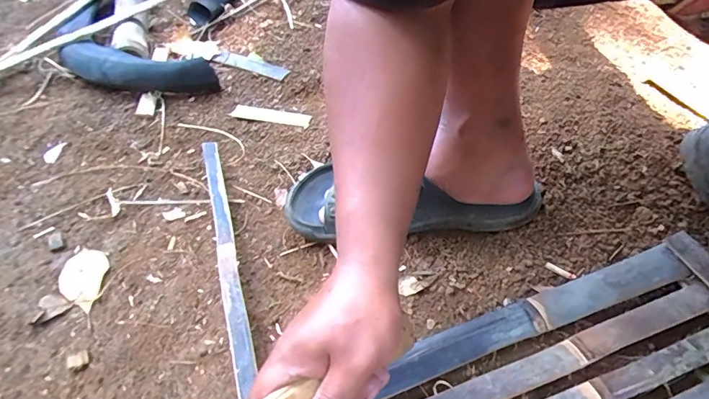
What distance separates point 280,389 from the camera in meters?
0.288

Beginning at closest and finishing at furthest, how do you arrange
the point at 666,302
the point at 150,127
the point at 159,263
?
the point at 666,302
the point at 159,263
the point at 150,127

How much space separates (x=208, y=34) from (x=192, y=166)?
356mm

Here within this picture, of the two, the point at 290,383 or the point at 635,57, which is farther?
the point at 635,57

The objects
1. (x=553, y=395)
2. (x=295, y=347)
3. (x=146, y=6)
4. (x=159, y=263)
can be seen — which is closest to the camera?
(x=295, y=347)

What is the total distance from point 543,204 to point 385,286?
0.281 meters

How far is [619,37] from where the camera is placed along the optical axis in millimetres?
726

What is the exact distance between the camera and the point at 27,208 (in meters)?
0.565

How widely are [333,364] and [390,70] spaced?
8.08 inches

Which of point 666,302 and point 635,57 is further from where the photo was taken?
point 635,57

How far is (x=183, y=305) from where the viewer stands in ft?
1.520

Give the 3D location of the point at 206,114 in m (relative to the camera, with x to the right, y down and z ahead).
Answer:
(-0.229, -0.131, 0.680)

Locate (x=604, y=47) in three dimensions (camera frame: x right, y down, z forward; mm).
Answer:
(407, -247, 713)

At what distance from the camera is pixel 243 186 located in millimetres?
569

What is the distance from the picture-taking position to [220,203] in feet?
1.703

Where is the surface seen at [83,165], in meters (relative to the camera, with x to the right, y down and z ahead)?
(-0.382, -0.048, 0.617)

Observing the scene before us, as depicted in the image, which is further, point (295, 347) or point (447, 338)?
point (447, 338)

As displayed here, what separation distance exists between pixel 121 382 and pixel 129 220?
0.701 ft

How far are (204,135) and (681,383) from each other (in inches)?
24.48

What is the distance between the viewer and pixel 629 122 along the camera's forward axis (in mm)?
568

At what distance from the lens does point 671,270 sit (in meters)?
0.433

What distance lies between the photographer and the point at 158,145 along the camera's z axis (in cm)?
63.6

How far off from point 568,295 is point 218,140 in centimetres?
48.9
